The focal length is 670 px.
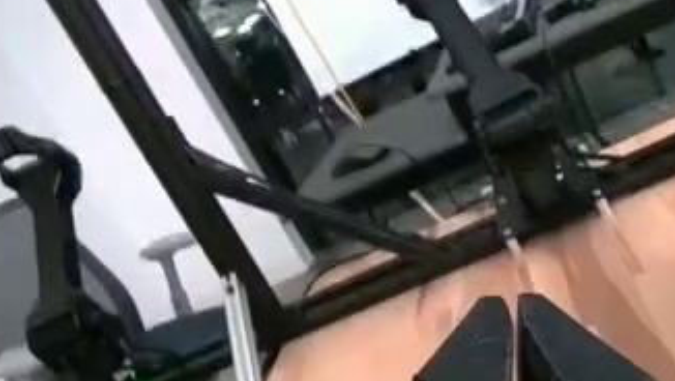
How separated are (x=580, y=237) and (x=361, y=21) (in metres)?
2.751

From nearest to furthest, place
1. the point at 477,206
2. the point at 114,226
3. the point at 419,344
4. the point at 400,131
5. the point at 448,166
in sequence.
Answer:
1. the point at 419,344
2. the point at 477,206
3. the point at 448,166
4. the point at 400,131
5. the point at 114,226

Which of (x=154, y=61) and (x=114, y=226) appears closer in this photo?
(x=114, y=226)

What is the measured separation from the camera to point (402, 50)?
3298mm

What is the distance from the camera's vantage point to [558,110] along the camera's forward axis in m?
0.701

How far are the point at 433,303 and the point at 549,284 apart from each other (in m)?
0.145

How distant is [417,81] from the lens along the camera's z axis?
3359 millimetres

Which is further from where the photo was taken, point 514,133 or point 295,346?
point 295,346

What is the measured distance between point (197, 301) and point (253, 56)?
5.902ft

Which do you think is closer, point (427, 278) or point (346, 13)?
point (427, 278)

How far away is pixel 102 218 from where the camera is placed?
3033mm

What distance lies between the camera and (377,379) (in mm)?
628

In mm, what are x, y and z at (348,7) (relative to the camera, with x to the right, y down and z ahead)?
(67, -875, 3269)

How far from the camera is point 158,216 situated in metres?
2.984

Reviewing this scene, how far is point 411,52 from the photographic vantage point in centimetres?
331.7

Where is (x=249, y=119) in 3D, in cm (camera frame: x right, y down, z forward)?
(-46.9, -39.6, 388.5)

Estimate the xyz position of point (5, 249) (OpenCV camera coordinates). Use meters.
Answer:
(-0.928, 0.170, 2.073)

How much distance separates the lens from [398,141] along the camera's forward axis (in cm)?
124.6

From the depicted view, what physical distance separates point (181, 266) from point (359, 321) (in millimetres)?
1616

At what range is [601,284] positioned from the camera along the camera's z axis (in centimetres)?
56.8

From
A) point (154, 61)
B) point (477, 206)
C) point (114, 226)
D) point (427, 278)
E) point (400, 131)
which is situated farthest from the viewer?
point (154, 61)

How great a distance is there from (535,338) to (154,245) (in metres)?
2.291

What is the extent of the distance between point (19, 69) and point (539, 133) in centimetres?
271.2
